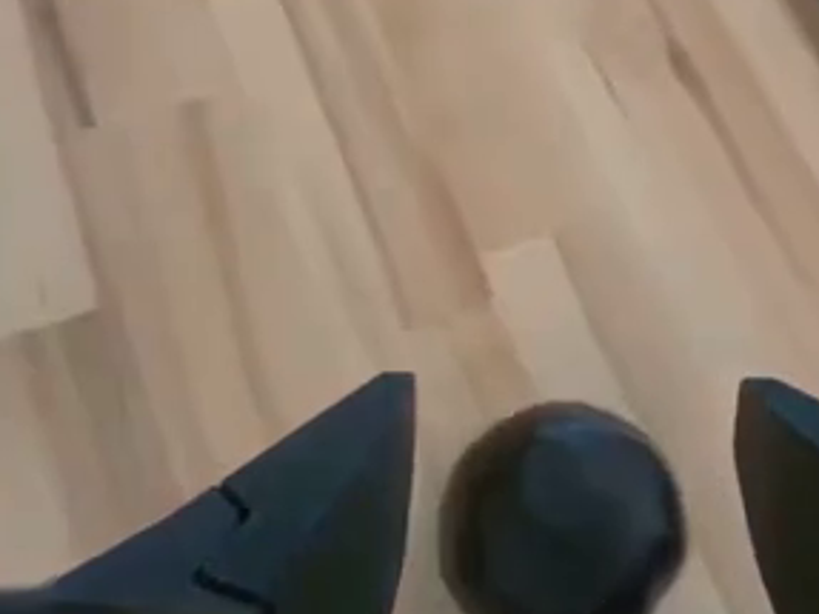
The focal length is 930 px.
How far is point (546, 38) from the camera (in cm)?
29.3
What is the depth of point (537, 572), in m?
0.191
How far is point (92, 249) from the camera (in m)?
0.238
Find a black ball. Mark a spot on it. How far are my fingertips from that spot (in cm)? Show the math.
Where the fingertips would meet: at (596, 408), depth ≈ 10.9 cm
Black ball: at (563, 532), depth ≈ 19.1 cm
Ahead = object depth − fingertip depth = 19.1 − 10.9 = 8.2 cm
Right of the fingertips ≈ 0.1 cm
Down from the fingertips ≈ 4.0 cm
Distance = √(ahead² + right² + down²) = √(8.2² + 0.1² + 4.0²) = 9.1 cm
